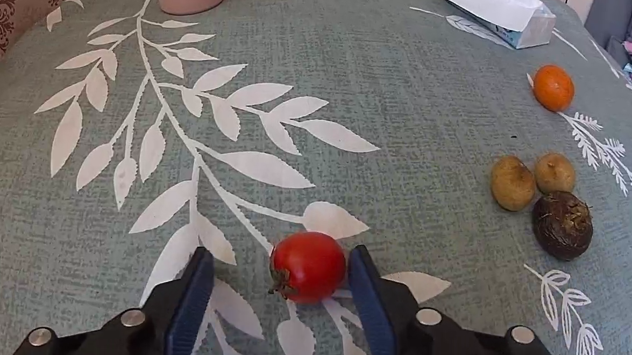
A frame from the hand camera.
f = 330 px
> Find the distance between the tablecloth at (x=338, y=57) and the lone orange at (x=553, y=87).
Approx. 17.7 cm.
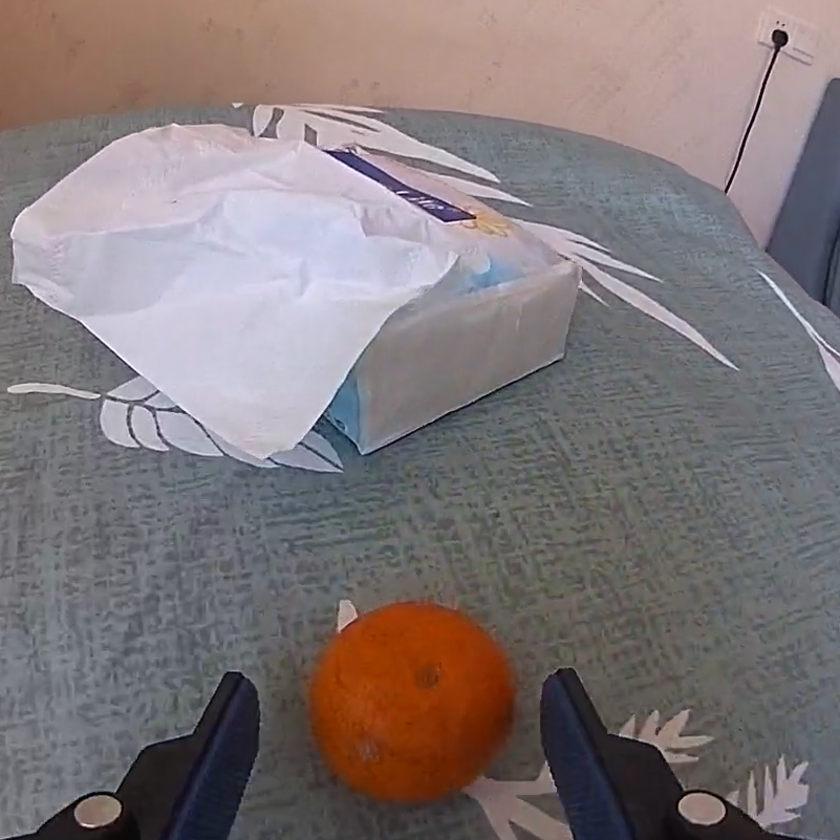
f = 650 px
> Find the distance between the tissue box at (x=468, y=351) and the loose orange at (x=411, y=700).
Approx. 10.5 cm.
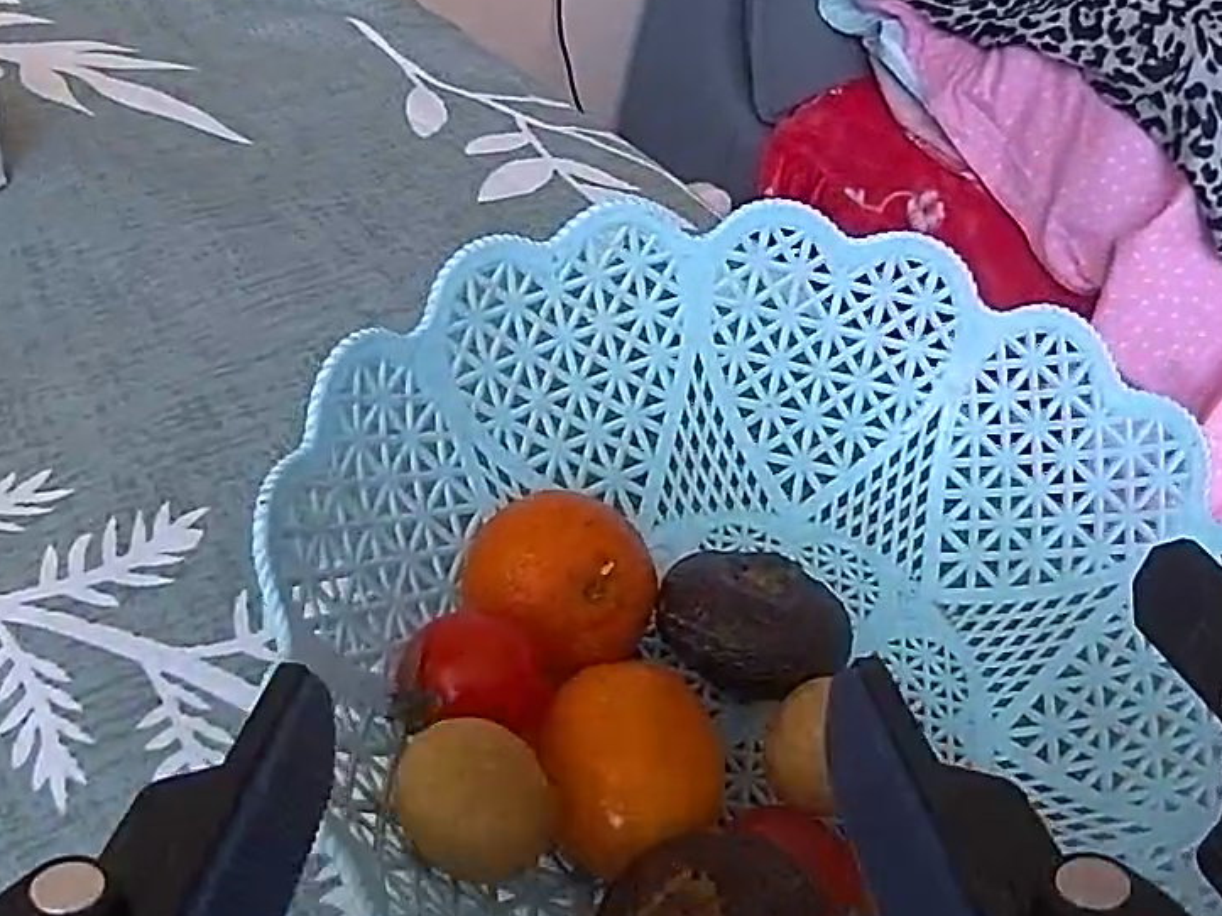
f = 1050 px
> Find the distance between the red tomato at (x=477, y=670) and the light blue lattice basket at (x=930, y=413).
Approx. 14.4 cm.
